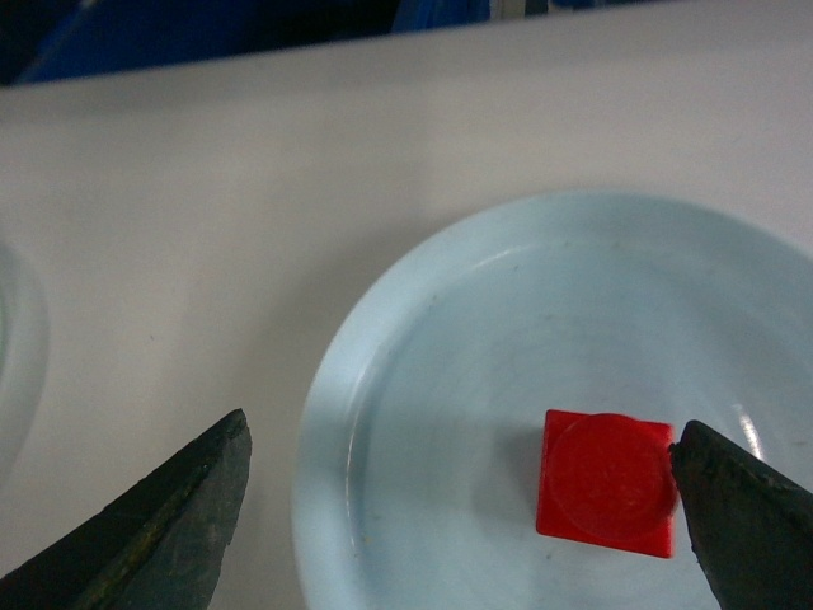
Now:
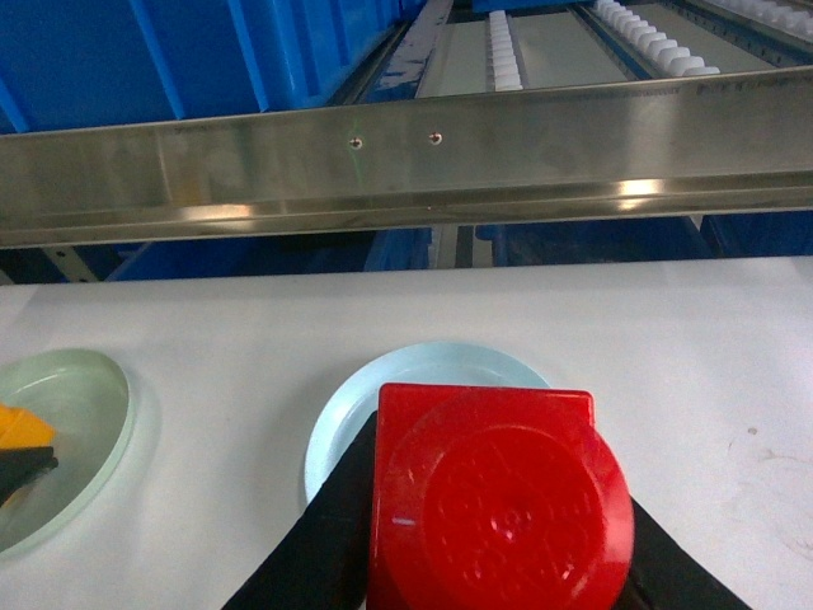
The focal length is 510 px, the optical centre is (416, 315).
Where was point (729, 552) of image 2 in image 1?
out of view
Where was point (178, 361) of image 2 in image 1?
[78, 226]
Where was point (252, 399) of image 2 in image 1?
[196, 297]
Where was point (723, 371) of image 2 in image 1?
out of view
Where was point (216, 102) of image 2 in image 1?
out of view
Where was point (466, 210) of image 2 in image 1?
out of view
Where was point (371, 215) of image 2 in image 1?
out of view
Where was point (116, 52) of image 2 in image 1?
out of view
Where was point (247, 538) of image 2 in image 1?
hidden
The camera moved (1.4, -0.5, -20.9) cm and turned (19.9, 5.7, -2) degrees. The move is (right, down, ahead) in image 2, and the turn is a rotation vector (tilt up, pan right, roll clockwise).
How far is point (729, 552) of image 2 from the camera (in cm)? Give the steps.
Same point in image 1: out of view, so can't triangulate
Depth by eye ~ 29.6 cm
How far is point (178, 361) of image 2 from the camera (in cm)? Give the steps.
Same point in image 1: (78, 226)
Lens distortion: small
With the camera's turn undone = (78, 226) rotated by (-19.9, -5.7, 2) degrees = (2, 391)
Parallax in x = 2 - 178 = -176 px
Pixels from centre = 2 - 416 = -414 px
Depth = (focal length * move right - pixels from centre * move ahead) / parallax = (510 * 1.4 - (-414) * (-20.9)) / (-176) = (714 - 8652.6) / (-176) = -7938.6 / (-176) = 45.1 cm
